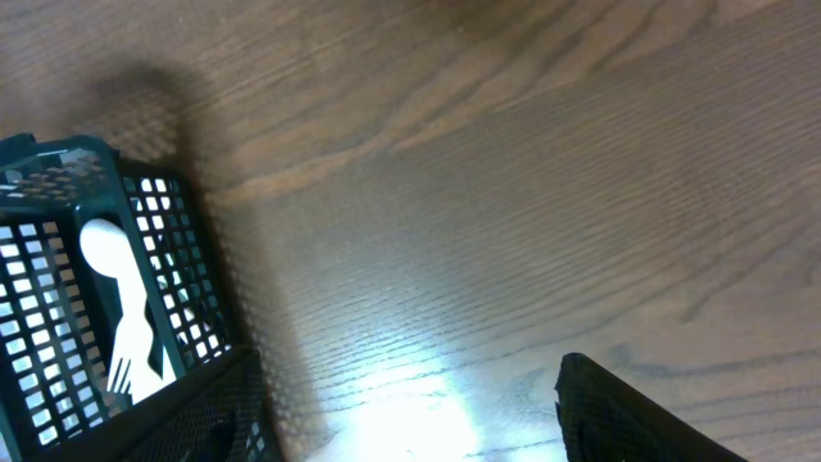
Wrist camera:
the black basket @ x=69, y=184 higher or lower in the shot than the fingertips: higher
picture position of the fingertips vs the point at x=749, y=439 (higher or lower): higher
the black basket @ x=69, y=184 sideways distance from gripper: 22.9 centimetres to the left
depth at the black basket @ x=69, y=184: 27.8 centimetres
